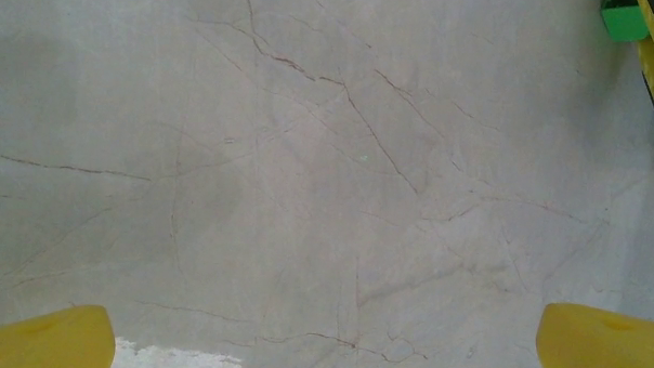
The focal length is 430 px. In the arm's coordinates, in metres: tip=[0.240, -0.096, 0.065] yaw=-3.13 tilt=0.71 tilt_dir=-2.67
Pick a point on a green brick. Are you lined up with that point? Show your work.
Green brick: pixel (626, 18)
Going straight down, the gripper lands at: (226, 261)
Gap right in the picture ≈ 0.238 m
Gap up in the picture ≈ 0.093 m
Picture right, in the arm's axes = (cos(yaw), sin(yaw)) = (cos(-3.13), sin(-3.13)) = (-1.000, -0.012)
Picture up, in the arm's axes = (-sin(yaw), cos(yaw)) = (0.012, -1.000)
Move = gap right · picture right + gap up · picture up = 0.238 · (-1.000, -0.012) + 0.093 · (0.012, -1.000) = (-0.237, -0.096) m
Target = tip + move = (0.240, -0.096) + (-0.237, -0.096) = (0.003, -0.192) m
Length of the move = √((-0.237)² + (-0.096)²) = 0.256 m
Lined up (within 0.02 m)? 0.256 ≥ 0.02, so no
